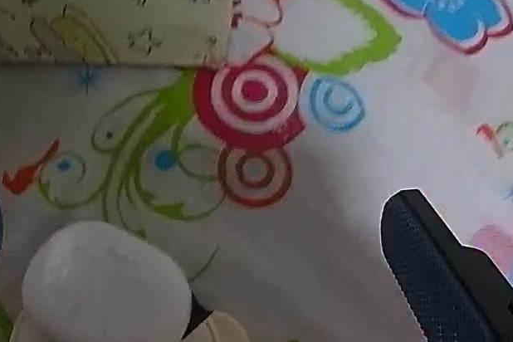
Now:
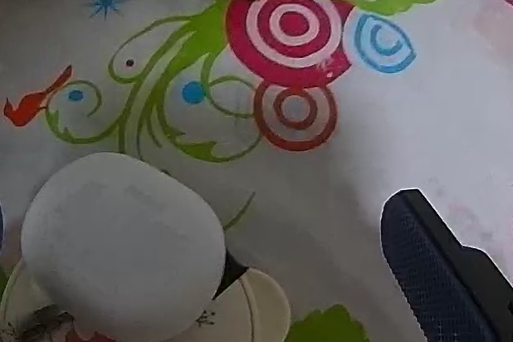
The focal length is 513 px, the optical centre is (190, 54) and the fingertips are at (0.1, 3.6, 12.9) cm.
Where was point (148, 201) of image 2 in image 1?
[124, 259]
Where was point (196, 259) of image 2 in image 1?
[167, 305]
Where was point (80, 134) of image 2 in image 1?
[69, 201]
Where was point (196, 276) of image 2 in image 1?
[168, 319]
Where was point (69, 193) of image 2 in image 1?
[60, 255]
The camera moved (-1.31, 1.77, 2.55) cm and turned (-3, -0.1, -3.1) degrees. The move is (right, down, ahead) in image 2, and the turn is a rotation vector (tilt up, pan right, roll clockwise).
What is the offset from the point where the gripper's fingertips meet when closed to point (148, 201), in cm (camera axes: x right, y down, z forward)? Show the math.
In image 1: (124, 259)
Lens distortion: too large to triangulate
Depth by eye ≈ 12.9 cm
Right of the camera = (x − centre x) × depth / focal length = (148 − 190) × 12.9 / 513 = -1.1 cm
Down from the camera = (y − centre y) × depth / focal length = (201 − 54) × 12.9 / 513 = 3.7 cm
Offset = (right, down, depth) − fingertips = (-1.1, 3.7, 12.9) − (0.1, 3.6, 12.9) = (-1.2, 0.1, 0.0) cm
Between the fingers? yes
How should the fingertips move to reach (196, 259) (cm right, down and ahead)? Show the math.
In image 1: (167, 305)
Lens distortion: too large to triangulate
Depth by eye ≈ 12.1 cm
Right of the camera ≈ 0.1 cm
Down from the camera ≈ 5.1 cm
Offset = (right, down, depth) − fingertips = (0.1, 5.1, 12.1) − (0.1, 3.6, 12.9) = (0.0, 1.5, -0.8) cm
Between the fingers? maybe
